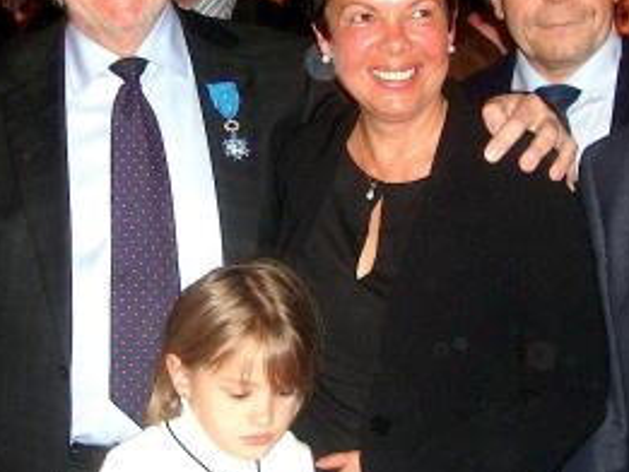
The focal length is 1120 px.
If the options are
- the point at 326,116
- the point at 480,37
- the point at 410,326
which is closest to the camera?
the point at 410,326

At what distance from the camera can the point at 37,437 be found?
2.30 m

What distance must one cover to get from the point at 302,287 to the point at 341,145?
0.36m

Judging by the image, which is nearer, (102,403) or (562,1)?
(102,403)

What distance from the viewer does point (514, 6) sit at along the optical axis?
2.94 metres

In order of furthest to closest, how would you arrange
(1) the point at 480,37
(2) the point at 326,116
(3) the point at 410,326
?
(1) the point at 480,37 → (2) the point at 326,116 → (3) the point at 410,326

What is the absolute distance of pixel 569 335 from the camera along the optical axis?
7.11 ft

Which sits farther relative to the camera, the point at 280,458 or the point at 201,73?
the point at 201,73

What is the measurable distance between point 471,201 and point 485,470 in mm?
495

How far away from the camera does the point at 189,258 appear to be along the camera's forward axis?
2.39 meters

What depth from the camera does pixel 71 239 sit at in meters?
2.34

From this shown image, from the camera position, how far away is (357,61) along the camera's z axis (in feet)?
7.25

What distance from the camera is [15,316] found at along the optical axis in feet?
7.63

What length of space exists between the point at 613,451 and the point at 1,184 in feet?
4.43

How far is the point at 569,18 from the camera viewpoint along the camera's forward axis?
284 centimetres

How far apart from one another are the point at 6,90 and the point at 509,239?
3.79ft

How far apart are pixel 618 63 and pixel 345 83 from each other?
1.00 meters

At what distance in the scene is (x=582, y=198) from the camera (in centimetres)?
228

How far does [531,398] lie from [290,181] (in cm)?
66

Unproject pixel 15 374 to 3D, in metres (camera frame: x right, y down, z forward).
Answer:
(-0.63, 0.30, 2.32)

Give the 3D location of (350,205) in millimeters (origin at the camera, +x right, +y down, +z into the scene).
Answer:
(70, -61, 2287)

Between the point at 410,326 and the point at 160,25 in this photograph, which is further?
the point at 160,25

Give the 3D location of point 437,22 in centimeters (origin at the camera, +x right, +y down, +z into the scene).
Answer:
(24, -42, 224)
